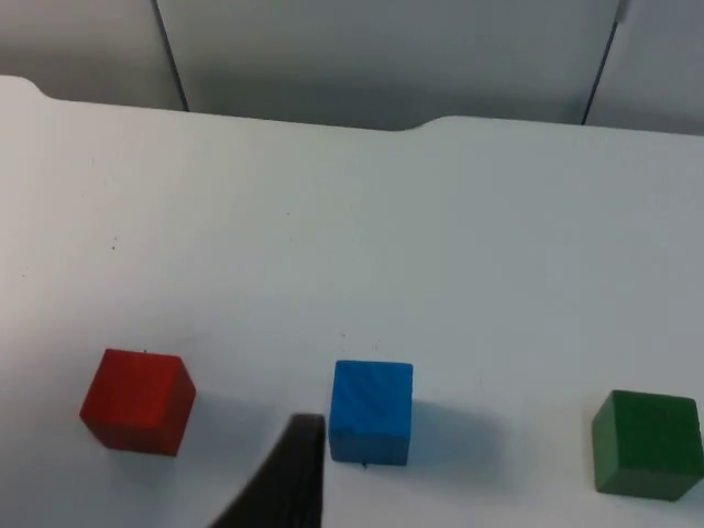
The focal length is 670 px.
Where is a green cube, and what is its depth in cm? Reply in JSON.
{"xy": [647, 442], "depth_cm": 39.3}
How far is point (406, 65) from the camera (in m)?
0.647
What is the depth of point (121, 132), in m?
0.645
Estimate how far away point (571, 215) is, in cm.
56.8
